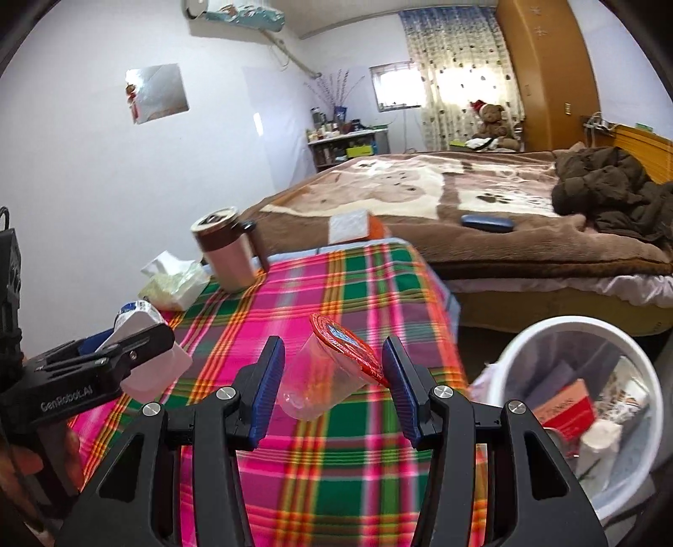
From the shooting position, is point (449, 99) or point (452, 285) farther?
point (449, 99)

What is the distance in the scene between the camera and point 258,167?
5.893ft

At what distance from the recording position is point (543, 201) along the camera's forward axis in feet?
2.16

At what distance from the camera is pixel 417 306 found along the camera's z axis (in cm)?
30.1

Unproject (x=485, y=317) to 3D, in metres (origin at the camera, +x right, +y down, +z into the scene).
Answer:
(0.360, 0.086, 0.523)

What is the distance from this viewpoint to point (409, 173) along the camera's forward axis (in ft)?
3.69

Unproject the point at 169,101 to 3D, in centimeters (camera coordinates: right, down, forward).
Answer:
(-94.2, -105.2, 104.0)

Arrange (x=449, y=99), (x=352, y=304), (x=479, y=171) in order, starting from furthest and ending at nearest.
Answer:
(x=449, y=99) > (x=479, y=171) > (x=352, y=304)

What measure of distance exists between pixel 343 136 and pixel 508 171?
5.337 feet

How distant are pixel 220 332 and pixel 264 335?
79mm

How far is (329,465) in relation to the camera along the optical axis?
0.556ft

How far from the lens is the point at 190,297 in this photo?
43.0 cm

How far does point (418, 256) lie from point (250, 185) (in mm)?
1664

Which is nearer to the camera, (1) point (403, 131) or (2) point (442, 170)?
(2) point (442, 170)

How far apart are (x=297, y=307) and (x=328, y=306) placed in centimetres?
4.6

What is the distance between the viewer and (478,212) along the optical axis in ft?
2.10

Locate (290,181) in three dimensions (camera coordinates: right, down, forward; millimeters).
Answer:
(-338, -856, 2143)

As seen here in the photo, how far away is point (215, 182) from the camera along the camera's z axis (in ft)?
4.85

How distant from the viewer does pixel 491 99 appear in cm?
160.0

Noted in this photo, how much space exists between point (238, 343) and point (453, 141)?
254.9cm

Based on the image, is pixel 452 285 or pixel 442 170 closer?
pixel 452 285

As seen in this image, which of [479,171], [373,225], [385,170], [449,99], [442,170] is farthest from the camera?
[449,99]

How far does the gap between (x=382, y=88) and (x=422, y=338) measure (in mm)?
2722
